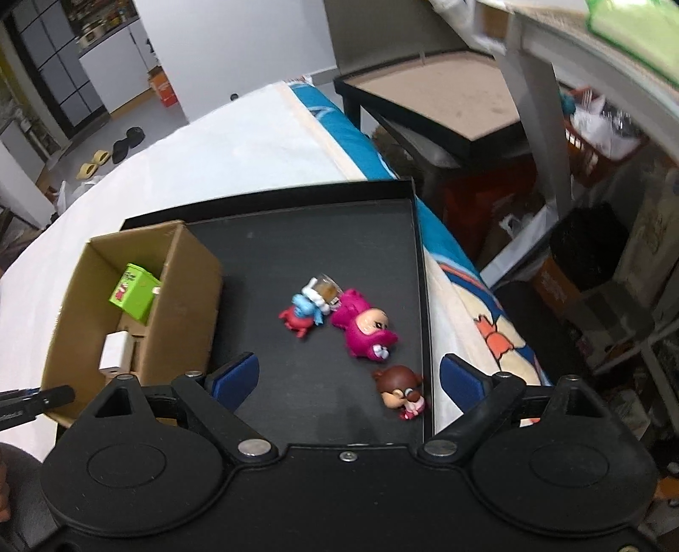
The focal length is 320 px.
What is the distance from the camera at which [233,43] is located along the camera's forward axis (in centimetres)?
112.2

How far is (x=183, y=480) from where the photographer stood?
1.67 inches

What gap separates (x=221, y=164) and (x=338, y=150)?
0.642ft

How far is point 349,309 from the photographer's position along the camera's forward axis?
268 mm

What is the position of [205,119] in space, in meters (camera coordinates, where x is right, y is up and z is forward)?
(-0.302, 0.340, 0.556)

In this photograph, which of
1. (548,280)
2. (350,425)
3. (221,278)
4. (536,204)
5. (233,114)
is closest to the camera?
(350,425)

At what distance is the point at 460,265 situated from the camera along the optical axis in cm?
31.5

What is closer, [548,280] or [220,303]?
[220,303]

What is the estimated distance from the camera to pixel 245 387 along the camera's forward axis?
0.366 ft

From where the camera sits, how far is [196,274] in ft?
0.877

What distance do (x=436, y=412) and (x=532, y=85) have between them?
0.994 feet

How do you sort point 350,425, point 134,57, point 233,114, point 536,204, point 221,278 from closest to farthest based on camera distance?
point 350,425, point 221,278, point 233,114, point 536,204, point 134,57

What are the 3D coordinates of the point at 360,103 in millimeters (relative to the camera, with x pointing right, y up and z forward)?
(22, 332, 526)

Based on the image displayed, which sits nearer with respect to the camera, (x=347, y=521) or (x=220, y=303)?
(x=347, y=521)

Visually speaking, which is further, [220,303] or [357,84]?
[357,84]

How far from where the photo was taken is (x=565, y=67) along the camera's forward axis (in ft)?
0.458

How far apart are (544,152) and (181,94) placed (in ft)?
5.277

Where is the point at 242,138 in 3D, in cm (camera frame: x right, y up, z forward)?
(-18.2, 24.5, 48.4)

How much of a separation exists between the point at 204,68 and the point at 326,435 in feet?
5.350

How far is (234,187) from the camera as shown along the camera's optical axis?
1.386 ft

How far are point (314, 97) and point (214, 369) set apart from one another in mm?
497

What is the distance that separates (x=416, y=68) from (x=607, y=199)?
0.538m

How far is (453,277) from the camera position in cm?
29.9
